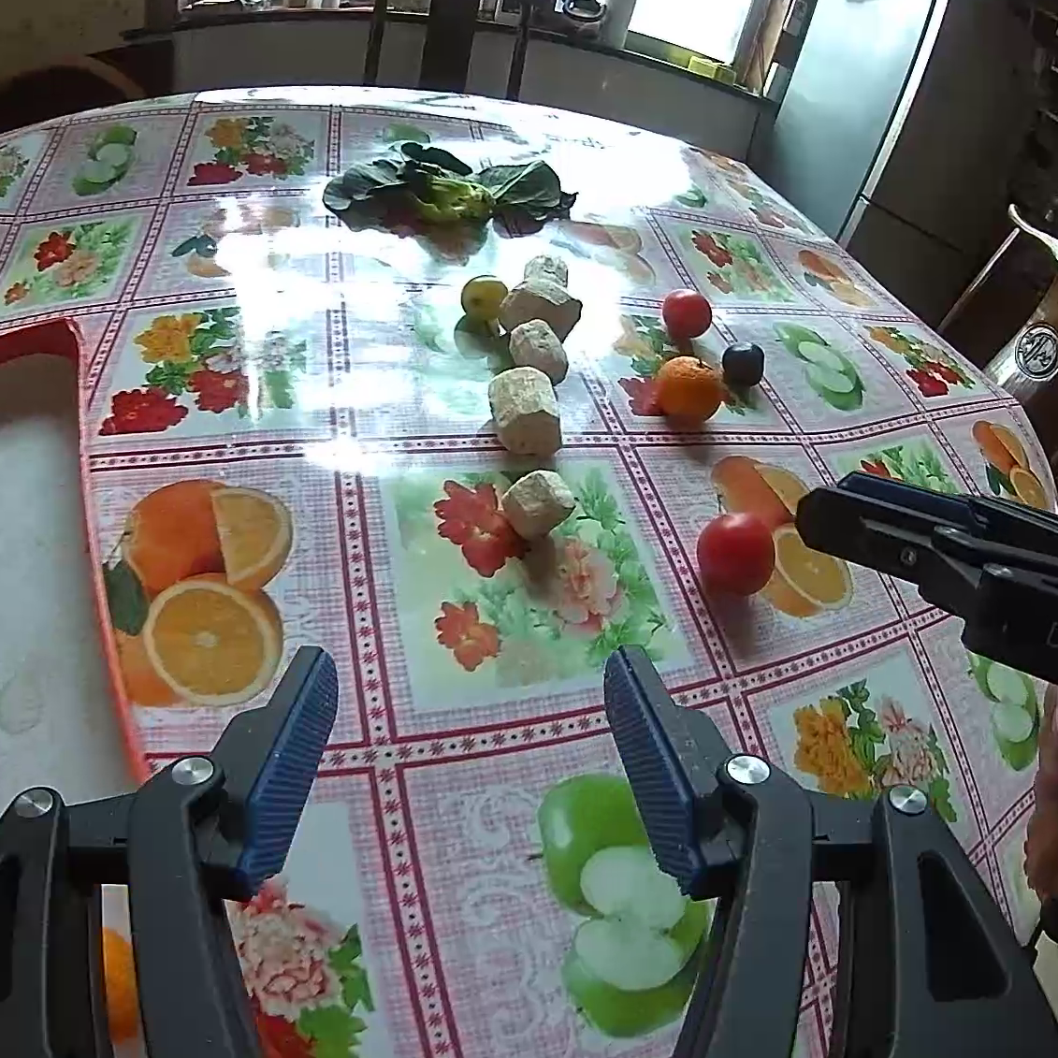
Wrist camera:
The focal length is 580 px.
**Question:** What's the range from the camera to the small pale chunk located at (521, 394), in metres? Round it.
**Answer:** 0.23 m

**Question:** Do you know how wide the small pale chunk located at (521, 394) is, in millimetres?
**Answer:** 25 mm

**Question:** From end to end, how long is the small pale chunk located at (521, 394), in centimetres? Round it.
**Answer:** 4 cm

